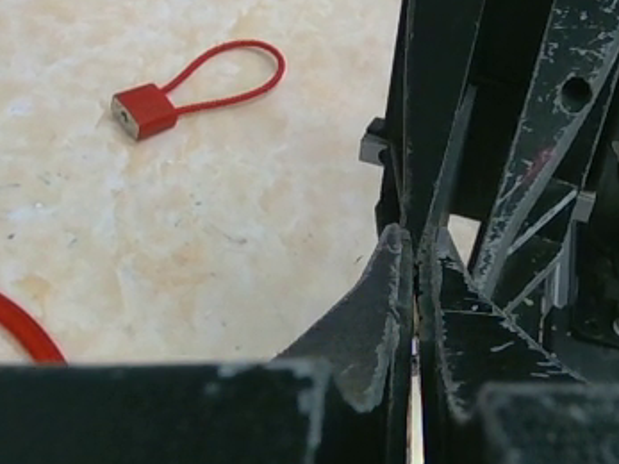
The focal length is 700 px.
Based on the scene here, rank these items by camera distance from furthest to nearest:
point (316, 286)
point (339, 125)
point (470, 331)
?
point (339, 125), point (316, 286), point (470, 331)

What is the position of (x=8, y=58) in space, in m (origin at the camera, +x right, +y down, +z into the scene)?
(-0.214, -0.126, 0.522)

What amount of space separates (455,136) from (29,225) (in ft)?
1.110

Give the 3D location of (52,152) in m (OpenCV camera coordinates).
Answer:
(-0.166, -0.053, 0.481)

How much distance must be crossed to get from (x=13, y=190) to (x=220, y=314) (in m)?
0.153

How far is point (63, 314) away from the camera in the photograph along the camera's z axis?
0.419 meters

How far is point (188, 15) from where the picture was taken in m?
0.580

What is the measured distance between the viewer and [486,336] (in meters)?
0.089

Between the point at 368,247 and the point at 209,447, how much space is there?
17.46 inches

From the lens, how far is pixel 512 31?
17.8cm

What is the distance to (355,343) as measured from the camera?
89mm

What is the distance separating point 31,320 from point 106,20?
0.262 meters

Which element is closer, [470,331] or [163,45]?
[470,331]

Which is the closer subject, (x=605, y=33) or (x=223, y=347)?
(x=605, y=33)

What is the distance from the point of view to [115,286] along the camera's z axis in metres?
0.433

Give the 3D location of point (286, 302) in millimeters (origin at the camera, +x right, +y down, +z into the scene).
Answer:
(-13, 43, 444)

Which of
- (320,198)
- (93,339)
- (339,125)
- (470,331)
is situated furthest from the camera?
(339,125)

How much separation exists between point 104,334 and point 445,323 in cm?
35.0

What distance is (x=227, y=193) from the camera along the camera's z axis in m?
0.484

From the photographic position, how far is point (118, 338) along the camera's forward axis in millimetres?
416

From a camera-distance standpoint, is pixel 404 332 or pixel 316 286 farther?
pixel 316 286

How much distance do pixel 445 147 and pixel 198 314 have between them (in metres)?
0.286

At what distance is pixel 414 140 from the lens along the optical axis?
6.84 inches
